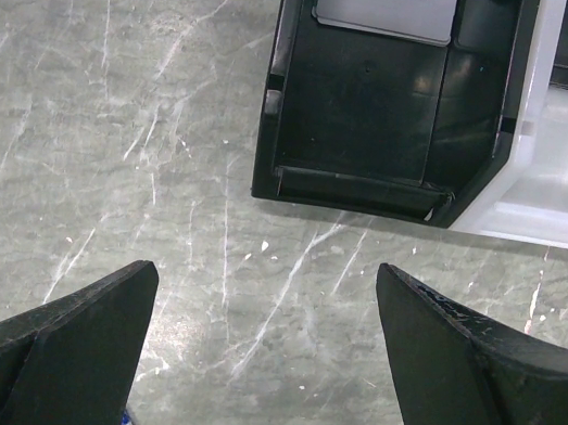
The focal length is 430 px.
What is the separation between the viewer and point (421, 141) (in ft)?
0.908

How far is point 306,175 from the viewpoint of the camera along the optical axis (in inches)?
9.42

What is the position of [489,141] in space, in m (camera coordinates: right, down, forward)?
(0.105, -0.036, 0.217)

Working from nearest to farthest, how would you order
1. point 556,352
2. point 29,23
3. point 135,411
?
point 556,352, point 29,23, point 135,411

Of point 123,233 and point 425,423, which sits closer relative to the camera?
point 425,423

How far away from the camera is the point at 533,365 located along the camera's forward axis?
6.9 centimetres

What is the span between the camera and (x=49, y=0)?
0.856ft

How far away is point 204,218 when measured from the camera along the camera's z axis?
0.909 feet

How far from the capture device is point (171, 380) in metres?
0.285

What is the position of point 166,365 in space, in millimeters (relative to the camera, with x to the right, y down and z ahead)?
(-79, 104, 284)

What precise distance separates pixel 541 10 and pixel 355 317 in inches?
7.94

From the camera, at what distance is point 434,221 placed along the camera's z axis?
26.0 cm

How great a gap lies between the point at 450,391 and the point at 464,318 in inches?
0.67

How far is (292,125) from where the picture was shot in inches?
10.75

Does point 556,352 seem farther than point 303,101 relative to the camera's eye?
No

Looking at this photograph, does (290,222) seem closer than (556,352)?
No

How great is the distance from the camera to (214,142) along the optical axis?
273 millimetres

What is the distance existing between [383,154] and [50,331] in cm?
23.0

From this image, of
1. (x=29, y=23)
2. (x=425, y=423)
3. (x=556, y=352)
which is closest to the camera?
(x=556, y=352)

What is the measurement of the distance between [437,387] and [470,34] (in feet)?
0.749

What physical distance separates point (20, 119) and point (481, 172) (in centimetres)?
27.5

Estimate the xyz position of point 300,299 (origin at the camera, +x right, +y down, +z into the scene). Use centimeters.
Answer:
(1.1, 5.9, 28.5)

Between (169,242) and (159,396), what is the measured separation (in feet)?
0.350
